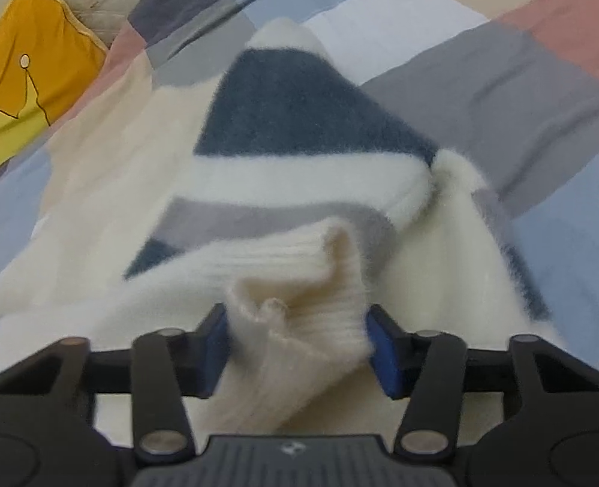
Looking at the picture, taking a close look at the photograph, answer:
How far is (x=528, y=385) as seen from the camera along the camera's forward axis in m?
0.07

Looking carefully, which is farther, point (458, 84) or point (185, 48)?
point (185, 48)

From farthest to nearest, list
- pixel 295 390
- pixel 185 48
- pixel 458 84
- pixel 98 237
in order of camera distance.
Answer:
1. pixel 185 48
2. pixel 98 237
3. pixel 458 84
4. pixel 295 390

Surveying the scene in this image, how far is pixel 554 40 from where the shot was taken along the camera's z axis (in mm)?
242

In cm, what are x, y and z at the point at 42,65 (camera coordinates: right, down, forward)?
(-56.3, -37.7, 80.1)

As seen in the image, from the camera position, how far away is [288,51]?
27.1 centimetres

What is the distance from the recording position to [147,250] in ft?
0.91

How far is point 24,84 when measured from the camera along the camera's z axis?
2.653ft

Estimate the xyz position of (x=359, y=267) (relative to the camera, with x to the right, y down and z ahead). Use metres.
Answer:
(0.020, 0.008, 0.151)

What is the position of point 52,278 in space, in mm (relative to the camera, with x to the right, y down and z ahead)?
(-221, 35, 358)

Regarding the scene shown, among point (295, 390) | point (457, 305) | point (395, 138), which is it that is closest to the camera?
point (295, 390)

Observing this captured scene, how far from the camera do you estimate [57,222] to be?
1.363ft

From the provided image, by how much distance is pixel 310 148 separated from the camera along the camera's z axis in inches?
8.84

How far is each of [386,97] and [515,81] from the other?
0.300 ft

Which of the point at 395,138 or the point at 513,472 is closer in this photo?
the point at 513,472

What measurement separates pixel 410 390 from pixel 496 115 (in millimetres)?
190

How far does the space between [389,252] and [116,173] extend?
0.31 metres

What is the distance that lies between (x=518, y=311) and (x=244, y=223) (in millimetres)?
145

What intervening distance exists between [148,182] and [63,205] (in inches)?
5.90

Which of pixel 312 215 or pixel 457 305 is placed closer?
pixel 457 305

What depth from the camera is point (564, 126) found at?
20.1 cm

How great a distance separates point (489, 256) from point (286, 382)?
0.09m

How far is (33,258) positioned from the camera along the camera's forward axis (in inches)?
15.81
